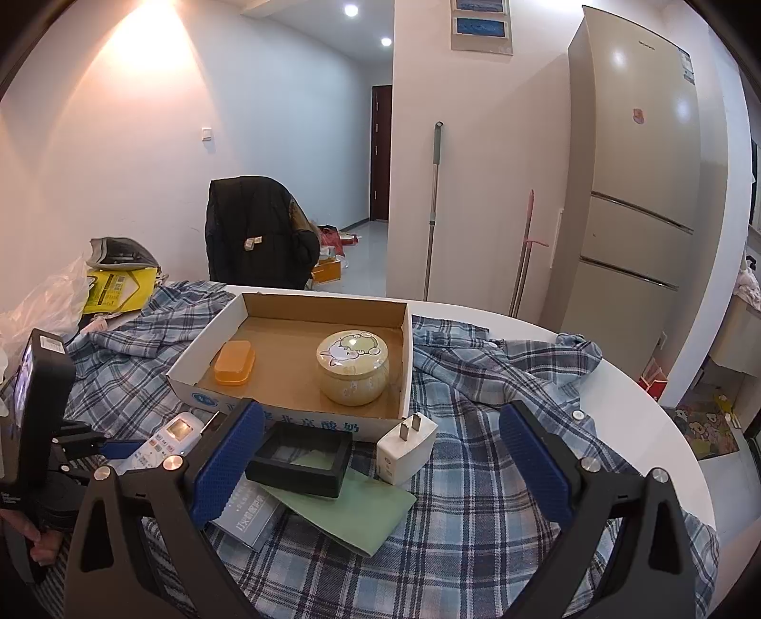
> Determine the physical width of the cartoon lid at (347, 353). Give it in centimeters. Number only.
6.8
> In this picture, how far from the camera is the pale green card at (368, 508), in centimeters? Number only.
17.0
